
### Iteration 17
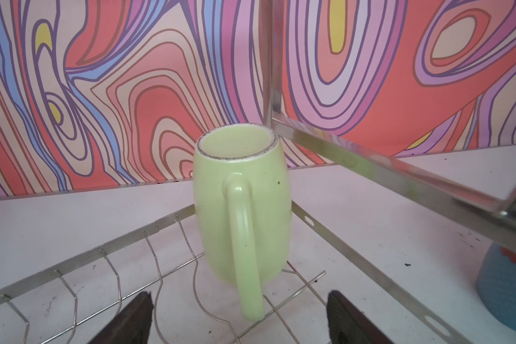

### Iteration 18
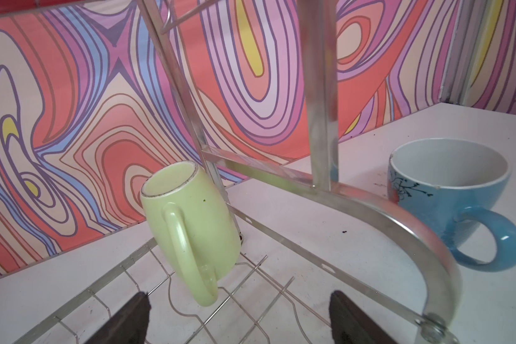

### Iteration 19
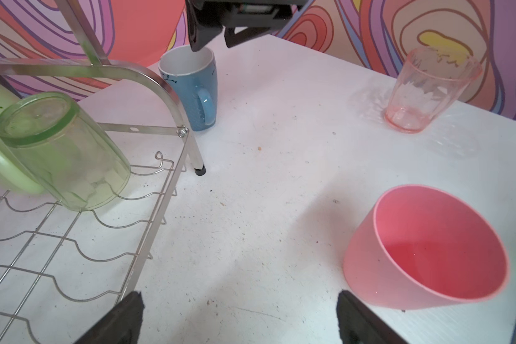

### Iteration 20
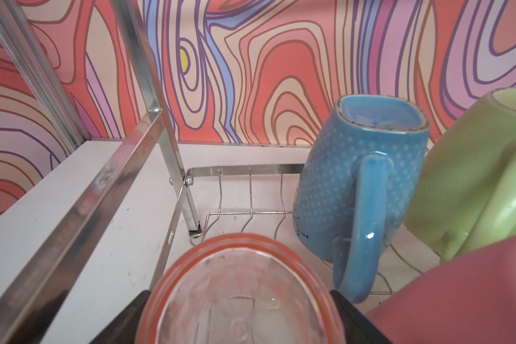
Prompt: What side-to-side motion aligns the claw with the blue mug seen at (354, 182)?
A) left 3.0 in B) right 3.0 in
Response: B

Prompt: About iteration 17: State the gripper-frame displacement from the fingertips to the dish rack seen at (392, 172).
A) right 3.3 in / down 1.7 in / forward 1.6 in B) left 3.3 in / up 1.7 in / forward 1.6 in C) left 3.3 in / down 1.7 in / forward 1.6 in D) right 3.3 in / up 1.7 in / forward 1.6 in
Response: D

